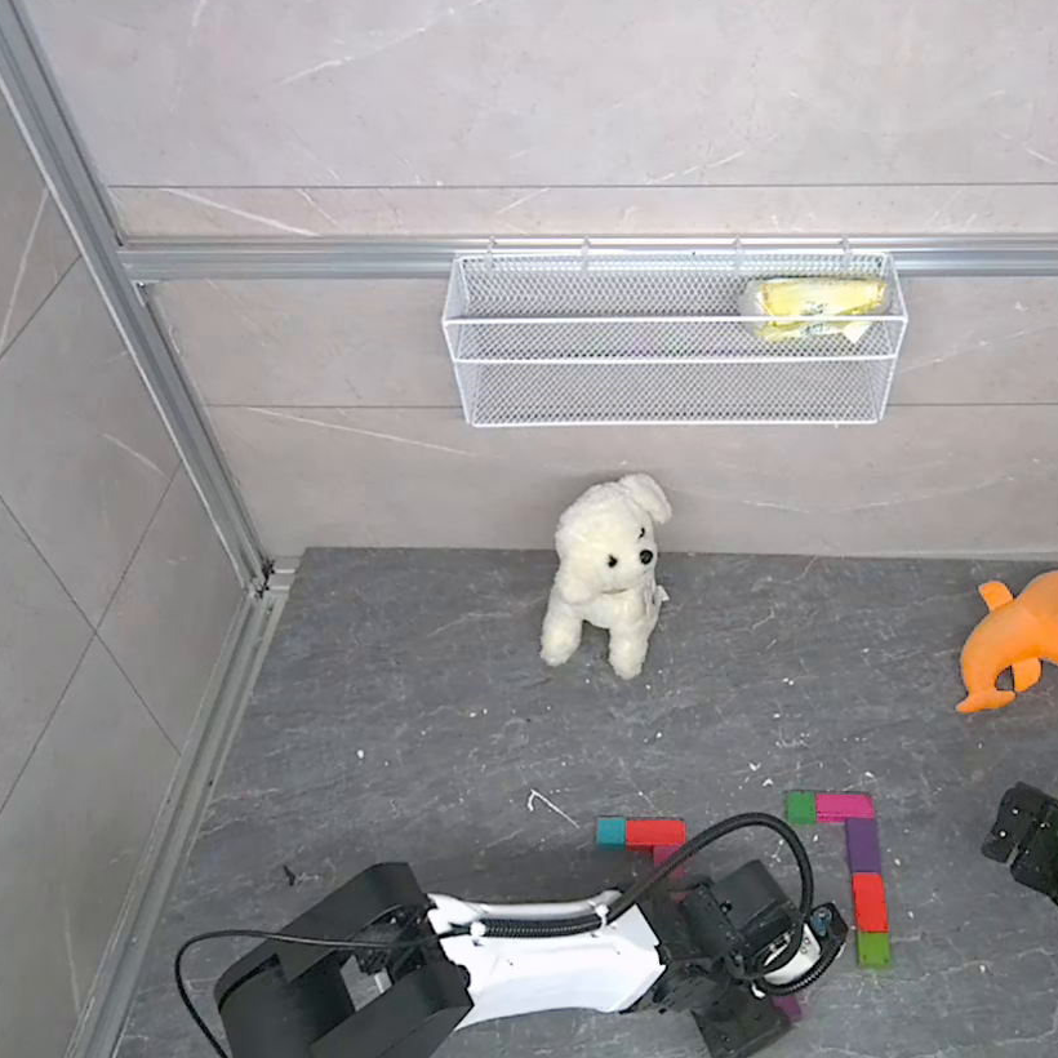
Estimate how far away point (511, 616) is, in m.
1.181
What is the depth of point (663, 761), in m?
1.048
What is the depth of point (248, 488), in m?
1.178
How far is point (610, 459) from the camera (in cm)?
116.0
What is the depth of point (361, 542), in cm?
125.2
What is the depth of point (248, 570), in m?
1.245
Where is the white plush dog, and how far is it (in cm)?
(607, 558), 98.5 cm
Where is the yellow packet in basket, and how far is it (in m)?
(794, 307), 0.866 m
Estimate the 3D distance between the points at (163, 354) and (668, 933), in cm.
82.8
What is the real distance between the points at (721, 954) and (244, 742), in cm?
65.4
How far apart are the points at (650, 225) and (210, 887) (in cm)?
79.5
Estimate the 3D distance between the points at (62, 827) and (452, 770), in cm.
36.8
